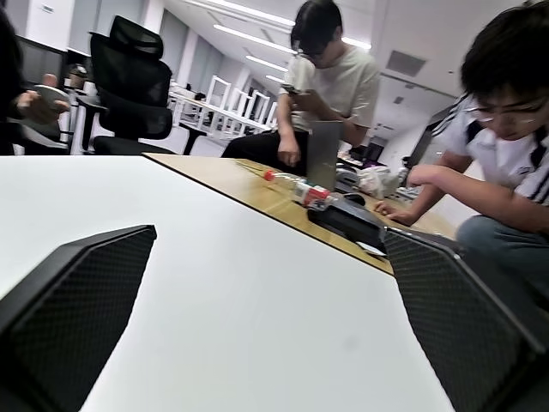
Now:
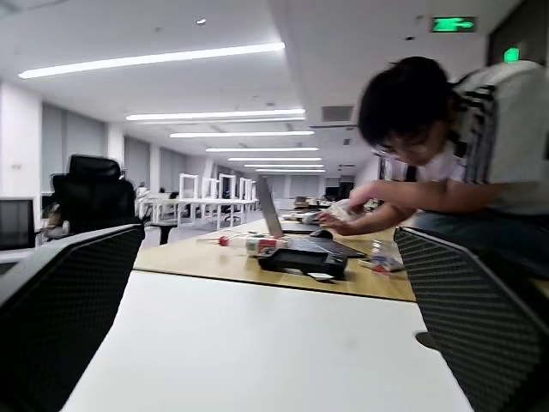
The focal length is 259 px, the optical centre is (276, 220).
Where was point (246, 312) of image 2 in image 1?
[308, 268]
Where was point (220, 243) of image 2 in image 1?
[265, 176]
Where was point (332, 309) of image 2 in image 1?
[389, 292]
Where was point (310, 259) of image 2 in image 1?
[363, 228]
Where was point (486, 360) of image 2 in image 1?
on the gripper
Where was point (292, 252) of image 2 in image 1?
[344, 214]
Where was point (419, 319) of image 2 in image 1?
hidden
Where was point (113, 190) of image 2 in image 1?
[148, 72]
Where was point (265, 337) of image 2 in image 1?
[334, 305]
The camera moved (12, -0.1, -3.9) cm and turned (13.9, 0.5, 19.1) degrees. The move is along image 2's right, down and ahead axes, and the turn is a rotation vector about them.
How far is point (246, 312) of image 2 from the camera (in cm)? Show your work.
Same point in image 1: (308, 268)
Lens distortion: small
Corrected for the turn = (308, 268) rotated by (-13.9, -0.5, -19.1) degrees = (334, 322)
Disparity in x = 334 - 246 = 88 px
Pixels from centre = 334 - 276 = 58 px
Depth = (focal length · move right - pixels from centre · move ahead) / disparity = (259 · 12 - 58 · (-3.9)) / 88 = (3108 - (-226.2)) / 88 = 3334.2 / 88 = 37.9 cm
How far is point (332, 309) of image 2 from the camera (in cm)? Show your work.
Same point in image 1: (389, 292)
Lens distortion: small
Corrected for the turn = (389, 292) rotated by (-13.9, -0.5, -19.1) degrees = (425, 318)
Disparity in x = 425 - 332 = 93 px
Pixels from centre = 425 - 276 = 149 px
Depth = (focal length · move right - pixels from centre · move ahead) / disparity = (259 · 12 - 149 · (-3.9)) / 93 = (3108 - (-581.1)) / 93 = 3689.1 / 93 = 39.7 cm
